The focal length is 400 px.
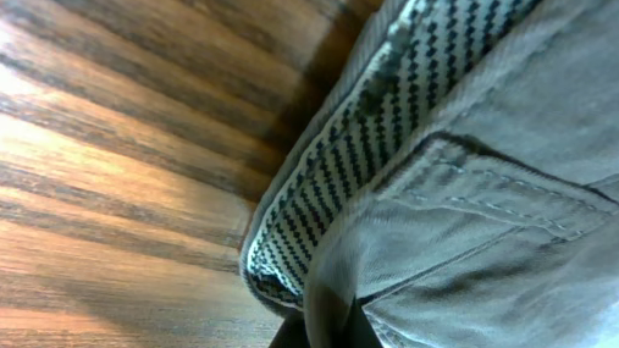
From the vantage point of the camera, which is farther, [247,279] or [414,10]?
[247,279]

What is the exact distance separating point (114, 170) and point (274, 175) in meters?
0.02

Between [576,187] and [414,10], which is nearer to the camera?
[414,10]

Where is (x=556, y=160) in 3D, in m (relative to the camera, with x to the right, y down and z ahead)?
(0.050, -0.003, 0.077)

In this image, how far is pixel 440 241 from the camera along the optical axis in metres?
0.09

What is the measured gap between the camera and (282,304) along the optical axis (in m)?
0.10

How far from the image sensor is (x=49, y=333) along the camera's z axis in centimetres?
8.9

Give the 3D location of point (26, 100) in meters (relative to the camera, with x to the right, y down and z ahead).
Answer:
(-0.031, -0.008, 0.044)

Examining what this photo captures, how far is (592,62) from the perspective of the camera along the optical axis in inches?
2.37

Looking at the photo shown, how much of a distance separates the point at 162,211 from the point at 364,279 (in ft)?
0.17

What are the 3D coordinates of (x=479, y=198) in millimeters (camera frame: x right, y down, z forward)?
(35, 5, 80)

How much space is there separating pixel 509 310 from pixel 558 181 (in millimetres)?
66

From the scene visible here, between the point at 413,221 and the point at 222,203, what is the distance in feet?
0.13

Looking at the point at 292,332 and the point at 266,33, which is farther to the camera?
the point at 292,332

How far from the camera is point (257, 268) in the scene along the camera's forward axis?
82 mm

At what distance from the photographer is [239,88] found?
4.9 cm

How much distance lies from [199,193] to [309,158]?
0.058 ft

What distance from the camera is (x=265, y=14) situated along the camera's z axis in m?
0.04

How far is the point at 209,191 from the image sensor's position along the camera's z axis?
62 millimetres

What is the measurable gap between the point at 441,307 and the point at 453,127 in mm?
72

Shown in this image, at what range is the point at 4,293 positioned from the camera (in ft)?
0.24
